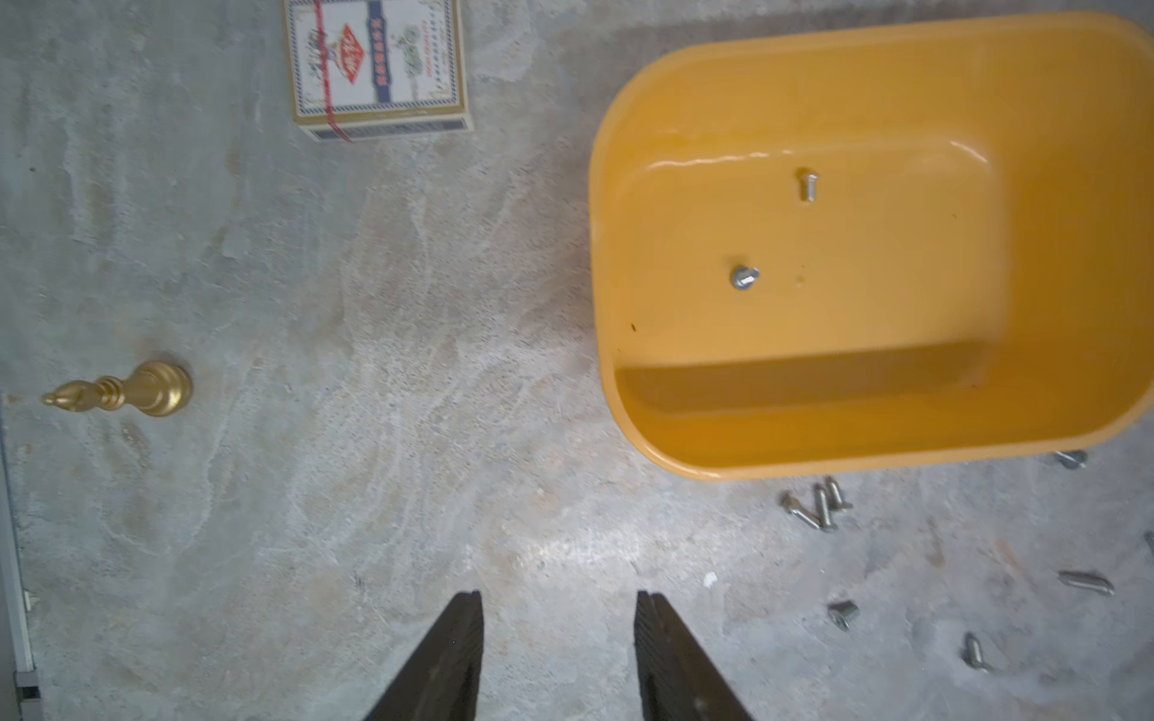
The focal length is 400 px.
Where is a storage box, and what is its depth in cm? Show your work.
Pixel: (378, 81)
Edge pixels: (290, 72), (461, 57)
Size in the image = sqrt((461 - 290)^2 + (72 - 57)^2) = 172 px
Physical size ≈ 8.4 cm
Distance from the camera = focal length * physical size / size in the image = 400 * 8.4 / 172 = 19.5 cm
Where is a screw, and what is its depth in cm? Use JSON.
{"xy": [843, 611], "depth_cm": 23.8}
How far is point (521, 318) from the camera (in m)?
0.226
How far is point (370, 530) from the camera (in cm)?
23.4
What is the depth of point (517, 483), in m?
0.233
